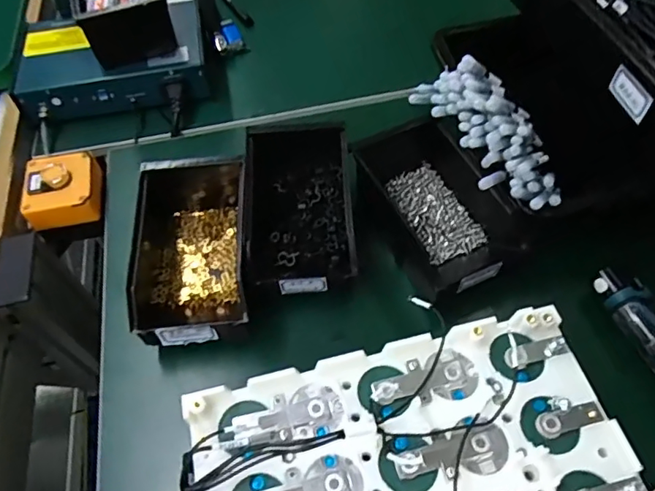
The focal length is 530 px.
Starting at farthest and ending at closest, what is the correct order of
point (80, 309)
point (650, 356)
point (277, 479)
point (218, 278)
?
point (80, 309)
point (218, 278)
point (650, 356)
point (277, 479)

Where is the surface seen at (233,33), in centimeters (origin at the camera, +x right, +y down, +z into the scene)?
(-13.5, -30.5, 75.6)

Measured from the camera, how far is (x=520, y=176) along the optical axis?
0.454 metres

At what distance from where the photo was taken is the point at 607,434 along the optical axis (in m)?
0.292

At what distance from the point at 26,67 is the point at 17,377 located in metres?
0.370

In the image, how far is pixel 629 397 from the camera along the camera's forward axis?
0.468m

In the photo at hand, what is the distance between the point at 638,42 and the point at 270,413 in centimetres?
53.6

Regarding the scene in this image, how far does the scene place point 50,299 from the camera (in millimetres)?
533

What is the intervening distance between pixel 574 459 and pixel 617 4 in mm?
539

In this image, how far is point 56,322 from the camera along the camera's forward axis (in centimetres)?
54.1

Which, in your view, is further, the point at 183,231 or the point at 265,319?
the point at 183,231

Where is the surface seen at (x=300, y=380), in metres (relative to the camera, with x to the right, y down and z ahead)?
(-0.016, 0.082, 0.319)

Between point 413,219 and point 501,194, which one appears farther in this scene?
point 413,219

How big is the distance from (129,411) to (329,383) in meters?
0.236

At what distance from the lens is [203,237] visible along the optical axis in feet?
1.813

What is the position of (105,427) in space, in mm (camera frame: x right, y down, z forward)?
(-191, 157, 454)

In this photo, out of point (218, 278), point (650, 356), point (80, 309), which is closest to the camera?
point (650, 356)

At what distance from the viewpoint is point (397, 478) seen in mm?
286

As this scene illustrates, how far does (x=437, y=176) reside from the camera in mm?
577

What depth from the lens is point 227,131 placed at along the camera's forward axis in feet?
2.091

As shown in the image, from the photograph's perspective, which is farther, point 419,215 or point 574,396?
point 419,215

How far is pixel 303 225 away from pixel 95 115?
32.5 centimetres

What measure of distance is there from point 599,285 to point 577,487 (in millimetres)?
241
